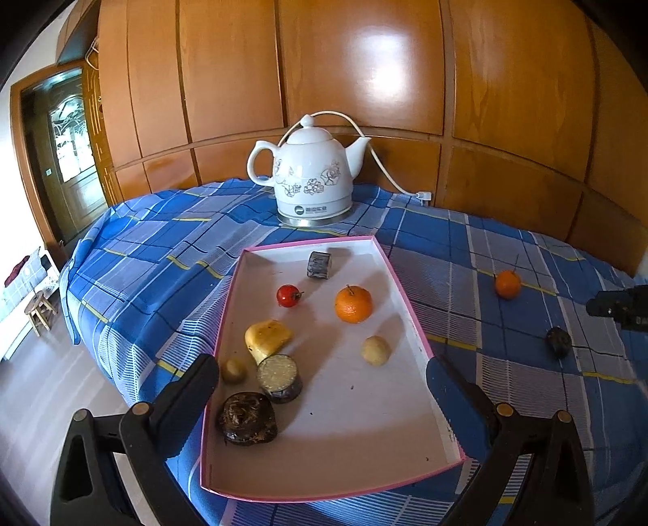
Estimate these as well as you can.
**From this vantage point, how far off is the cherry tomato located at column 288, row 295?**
27.3 centimeters from the camera.

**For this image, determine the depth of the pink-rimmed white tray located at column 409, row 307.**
It's about 23.8 centimeters away.

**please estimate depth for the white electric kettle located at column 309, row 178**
About 39.0 centimeters.

